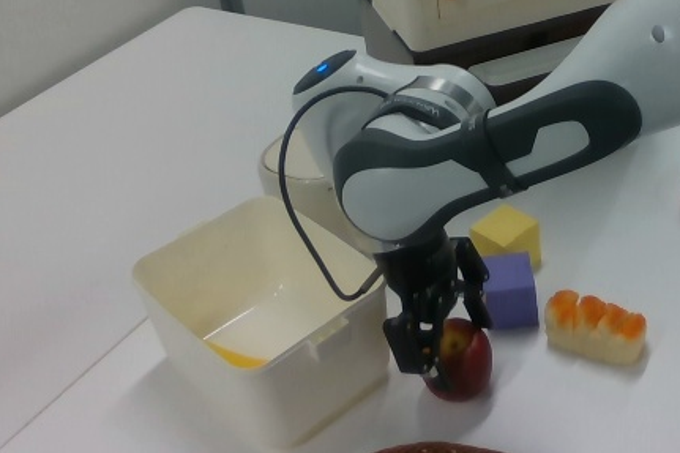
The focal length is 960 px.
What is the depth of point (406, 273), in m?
0.903
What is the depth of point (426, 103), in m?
0.780
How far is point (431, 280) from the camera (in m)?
0.908
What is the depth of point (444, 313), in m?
0.939
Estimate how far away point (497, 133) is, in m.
0.690
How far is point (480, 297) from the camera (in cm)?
100.0
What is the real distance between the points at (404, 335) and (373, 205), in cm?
21.2
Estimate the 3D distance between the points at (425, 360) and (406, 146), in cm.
29.2
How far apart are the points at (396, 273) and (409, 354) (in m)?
0.077
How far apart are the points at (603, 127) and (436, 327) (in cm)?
34.7
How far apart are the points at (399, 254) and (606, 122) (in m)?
0.306
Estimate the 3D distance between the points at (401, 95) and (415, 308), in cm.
23.3
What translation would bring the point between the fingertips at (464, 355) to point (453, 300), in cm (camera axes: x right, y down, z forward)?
-1.1, -6.2, -2.7
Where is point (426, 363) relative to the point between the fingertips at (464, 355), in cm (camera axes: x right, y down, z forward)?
-3.7, -0.7, -6.3
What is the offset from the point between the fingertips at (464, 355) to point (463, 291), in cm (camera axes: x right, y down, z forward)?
-0.2, -7.0, -2.3
